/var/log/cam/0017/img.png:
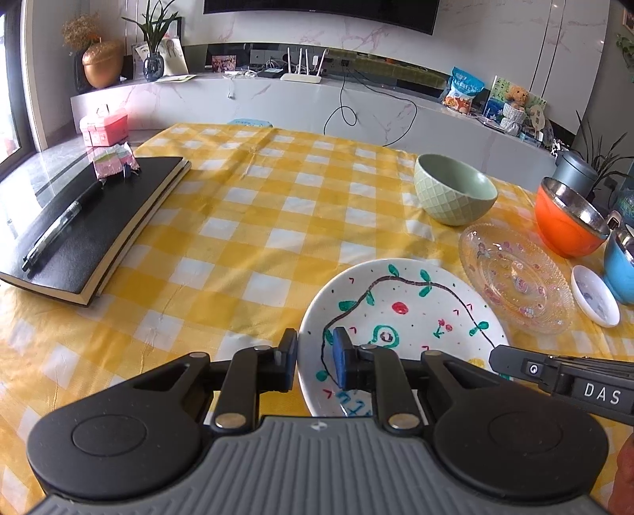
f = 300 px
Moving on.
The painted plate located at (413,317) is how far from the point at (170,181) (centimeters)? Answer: roughly 27.7 centimetres
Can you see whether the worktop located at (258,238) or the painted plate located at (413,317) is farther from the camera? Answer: the worktop
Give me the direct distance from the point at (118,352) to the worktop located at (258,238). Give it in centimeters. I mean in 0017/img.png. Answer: roughly 15.1 centimetres
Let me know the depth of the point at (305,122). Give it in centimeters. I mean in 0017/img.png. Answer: roughly 137.6 centimetres
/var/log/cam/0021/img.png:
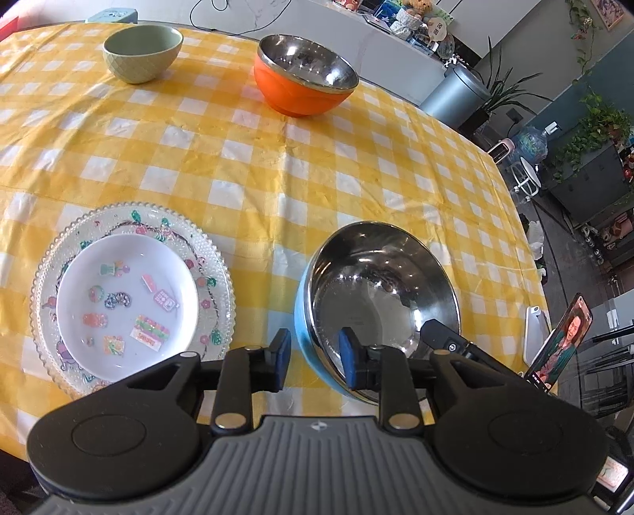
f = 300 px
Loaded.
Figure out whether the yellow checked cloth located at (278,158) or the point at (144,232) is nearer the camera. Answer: the point at (144,232)
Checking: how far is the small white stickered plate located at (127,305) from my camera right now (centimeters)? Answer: roughly 16.5 centimetres
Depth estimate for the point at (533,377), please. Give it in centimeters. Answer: roughly 31.6 centimetres
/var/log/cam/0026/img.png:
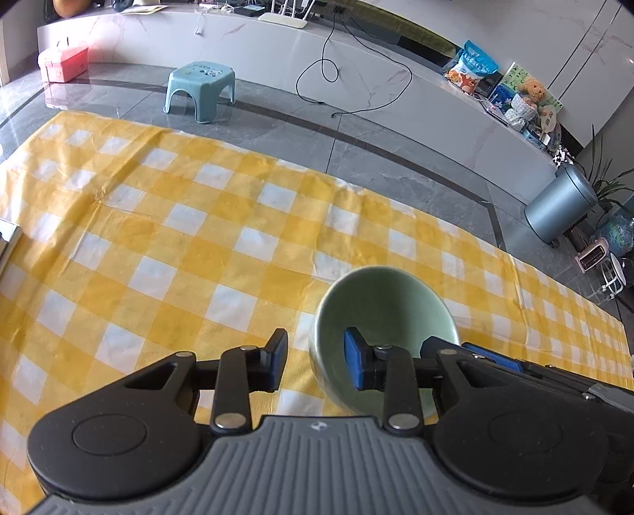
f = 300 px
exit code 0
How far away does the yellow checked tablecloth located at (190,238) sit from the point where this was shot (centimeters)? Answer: roughly 21.7 centimetres
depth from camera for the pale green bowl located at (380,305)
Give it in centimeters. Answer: roughly 18.5 centimetres
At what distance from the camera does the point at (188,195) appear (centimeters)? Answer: roughly 23.7 centimetres
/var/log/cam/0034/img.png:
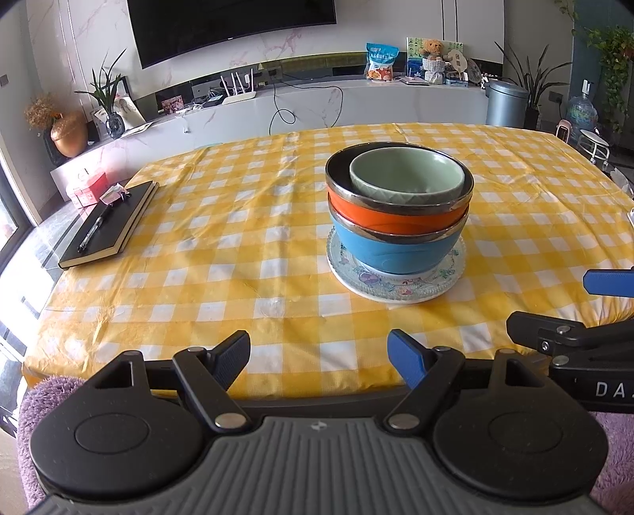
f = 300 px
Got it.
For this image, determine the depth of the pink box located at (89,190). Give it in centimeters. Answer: roughly 147.1 centimetres
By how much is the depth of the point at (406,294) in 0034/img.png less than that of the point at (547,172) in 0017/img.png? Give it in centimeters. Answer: 103.8 centimetres
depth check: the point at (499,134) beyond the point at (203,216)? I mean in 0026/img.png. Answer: yes
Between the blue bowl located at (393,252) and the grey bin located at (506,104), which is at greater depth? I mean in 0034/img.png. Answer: the grey bin
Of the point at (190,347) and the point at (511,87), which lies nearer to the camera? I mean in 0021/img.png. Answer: the point at (190,347)
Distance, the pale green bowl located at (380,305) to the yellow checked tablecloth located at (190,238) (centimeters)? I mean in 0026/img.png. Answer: roughly 15.1 centimetres
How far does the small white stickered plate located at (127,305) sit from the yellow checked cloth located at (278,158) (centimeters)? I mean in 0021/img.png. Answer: roughly 20.8 centimetres
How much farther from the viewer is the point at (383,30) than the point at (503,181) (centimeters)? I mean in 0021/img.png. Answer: roughly 55.7 centimetres
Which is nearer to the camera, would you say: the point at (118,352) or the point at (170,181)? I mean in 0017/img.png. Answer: the point at (118,352)
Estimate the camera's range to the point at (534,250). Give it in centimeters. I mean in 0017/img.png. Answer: roughly 28.4 centimetres
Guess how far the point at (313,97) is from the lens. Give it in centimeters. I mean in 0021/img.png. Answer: roughly 28.7 centimetres
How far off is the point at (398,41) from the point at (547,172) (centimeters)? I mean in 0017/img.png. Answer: roughly 114.0 centimetres
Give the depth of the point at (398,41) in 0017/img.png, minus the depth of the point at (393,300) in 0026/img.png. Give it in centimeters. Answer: 102.7 centimetres
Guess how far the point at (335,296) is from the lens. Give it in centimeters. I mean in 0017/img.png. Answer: roughly 18.4 centimetres
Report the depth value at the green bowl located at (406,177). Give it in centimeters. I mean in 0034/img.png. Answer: roughly 27.1 centimetres
